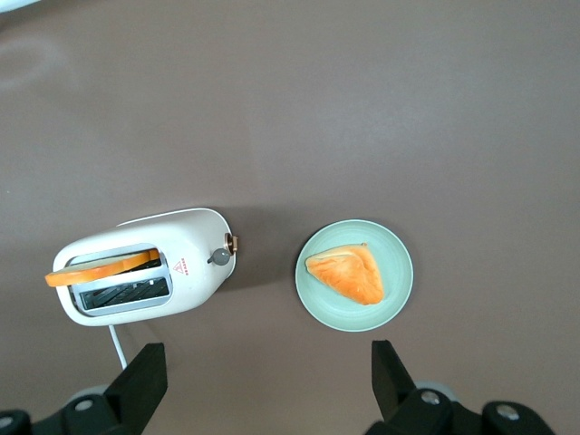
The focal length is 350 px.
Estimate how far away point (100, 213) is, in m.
0.630
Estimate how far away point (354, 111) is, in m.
0.575
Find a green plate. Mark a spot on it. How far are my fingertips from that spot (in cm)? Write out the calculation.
Where the fingertips would meet: at (271, 338), depth ≈ 15.5 cm
Green plate: at (331, 308), depth ≈ 62.4 cm
Forward = object depth − fingertip depth = 62.4 − 15.5 = 46.9 cm
Right of the fingertips ≈ 7.6 cm
Down from the fingertips ≈ 10.8 cm
Straight-line distance = √(forward² + right² + down²) = √(46.9² + 7.6² + 10.8²) = 48.7 cm
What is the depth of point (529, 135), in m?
0.565
